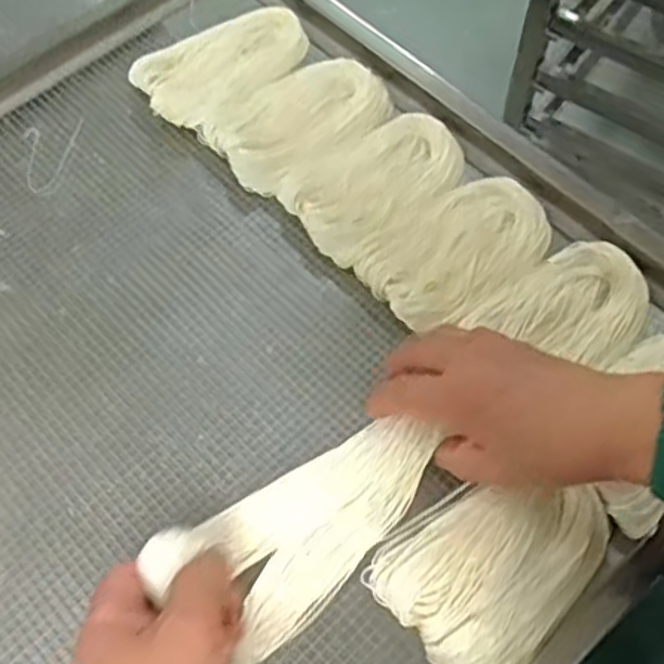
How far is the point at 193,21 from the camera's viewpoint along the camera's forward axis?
2.295ft

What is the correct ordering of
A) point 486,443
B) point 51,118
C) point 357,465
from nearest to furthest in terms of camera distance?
1. point 486,443
2. point 357,465
3. point 51,118

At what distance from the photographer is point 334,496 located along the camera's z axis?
1.646 feet

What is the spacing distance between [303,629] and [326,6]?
1.588 ft

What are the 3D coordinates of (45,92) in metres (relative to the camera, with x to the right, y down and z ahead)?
(-0.231, -0.192, 0.668)

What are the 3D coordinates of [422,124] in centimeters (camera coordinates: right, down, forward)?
(6.8, -15.7, 62.8)

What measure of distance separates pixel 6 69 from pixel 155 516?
40.3 centimetres

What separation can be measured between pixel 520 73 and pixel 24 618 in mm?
943

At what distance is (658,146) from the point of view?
3.618 ft

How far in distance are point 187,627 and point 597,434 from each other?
0.220m

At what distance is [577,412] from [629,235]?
198 millimetres

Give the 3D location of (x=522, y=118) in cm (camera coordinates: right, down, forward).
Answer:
(27.5, -31.0, 120.7)

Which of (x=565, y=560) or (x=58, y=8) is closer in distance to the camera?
(x=565, y=560)

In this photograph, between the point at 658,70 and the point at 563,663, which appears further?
the point at 658,70

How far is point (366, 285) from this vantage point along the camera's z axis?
0.576 metres

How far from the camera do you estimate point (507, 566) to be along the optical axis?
478mm

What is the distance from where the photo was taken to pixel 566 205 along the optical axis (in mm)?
604

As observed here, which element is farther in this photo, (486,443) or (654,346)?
(654,346)

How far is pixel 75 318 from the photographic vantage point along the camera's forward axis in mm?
574

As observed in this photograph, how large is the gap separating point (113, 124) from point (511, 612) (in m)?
0.458

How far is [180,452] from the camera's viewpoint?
528 millimetres

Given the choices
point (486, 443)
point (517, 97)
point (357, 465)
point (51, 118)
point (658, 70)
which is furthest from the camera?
point (517, 97)

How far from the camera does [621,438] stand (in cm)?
42.3
